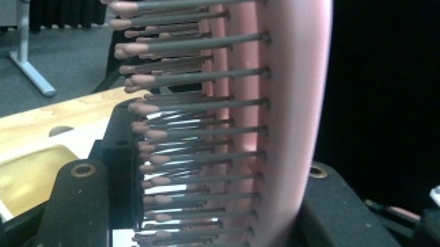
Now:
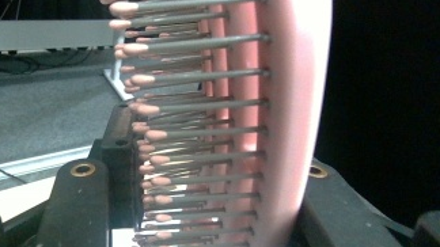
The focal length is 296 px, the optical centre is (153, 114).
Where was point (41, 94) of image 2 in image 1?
out of view
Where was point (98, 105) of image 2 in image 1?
[6, 87]
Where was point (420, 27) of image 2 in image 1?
hidden
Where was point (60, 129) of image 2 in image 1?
out of view
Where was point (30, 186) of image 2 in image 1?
out of view
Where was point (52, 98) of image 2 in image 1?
out of view
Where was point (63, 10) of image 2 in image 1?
out of view
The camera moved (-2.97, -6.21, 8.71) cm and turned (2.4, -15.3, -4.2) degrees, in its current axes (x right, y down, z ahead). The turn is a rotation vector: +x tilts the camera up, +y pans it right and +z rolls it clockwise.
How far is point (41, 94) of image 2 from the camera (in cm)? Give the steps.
In image 1: out of view, so can't triangulate
Depth by eye ≈ 161.4 cm
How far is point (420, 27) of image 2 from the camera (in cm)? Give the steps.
In image 1: hidden, so can't triangulate
Depth by eye ≈ 70.9 cm
